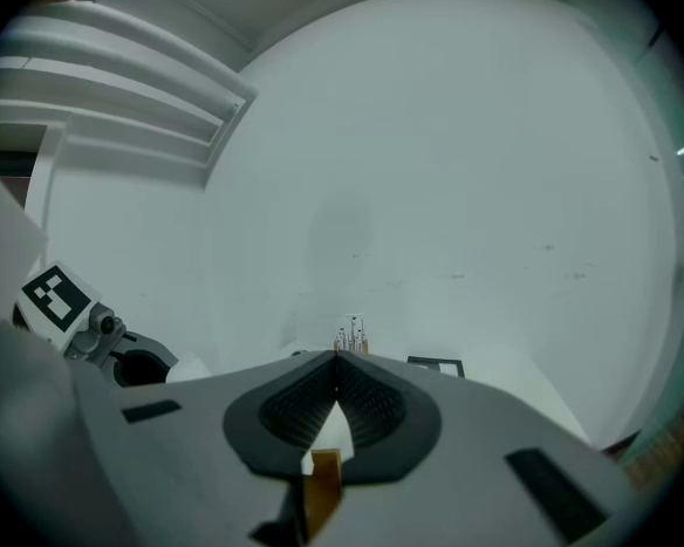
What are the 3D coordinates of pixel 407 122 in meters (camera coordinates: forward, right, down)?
(0.389, 0.187, -0.426)

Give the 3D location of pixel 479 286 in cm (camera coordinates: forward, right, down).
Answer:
(37.5, 33.9, 3.5)

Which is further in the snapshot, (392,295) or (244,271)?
(244,271)

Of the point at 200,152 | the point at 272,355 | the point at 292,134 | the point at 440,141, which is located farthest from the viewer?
the point at 200,152

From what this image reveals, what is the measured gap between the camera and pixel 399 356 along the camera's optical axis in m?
0.48

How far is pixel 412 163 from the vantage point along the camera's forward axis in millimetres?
404

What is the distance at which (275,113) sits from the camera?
565 mm

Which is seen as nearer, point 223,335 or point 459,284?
point 459,284

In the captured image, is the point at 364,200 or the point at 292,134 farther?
the point at 292,134

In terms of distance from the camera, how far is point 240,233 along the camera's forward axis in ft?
2.29

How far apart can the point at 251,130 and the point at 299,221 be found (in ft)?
1.89

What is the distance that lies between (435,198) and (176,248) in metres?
1.17

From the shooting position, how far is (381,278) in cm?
47.8

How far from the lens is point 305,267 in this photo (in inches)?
22.67

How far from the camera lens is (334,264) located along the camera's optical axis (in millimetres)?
532

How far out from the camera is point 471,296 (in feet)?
1.26

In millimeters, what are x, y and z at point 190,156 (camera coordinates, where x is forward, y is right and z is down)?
(731, -911, -693)

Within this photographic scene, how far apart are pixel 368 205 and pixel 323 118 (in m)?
0.37

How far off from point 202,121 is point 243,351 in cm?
135.3

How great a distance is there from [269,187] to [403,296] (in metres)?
0.61

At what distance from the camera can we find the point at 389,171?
0.43 meters

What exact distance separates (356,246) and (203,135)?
124.4cm

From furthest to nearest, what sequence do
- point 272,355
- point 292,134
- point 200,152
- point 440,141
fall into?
point 200,152, point 272,355, point 292,134, point 440,141
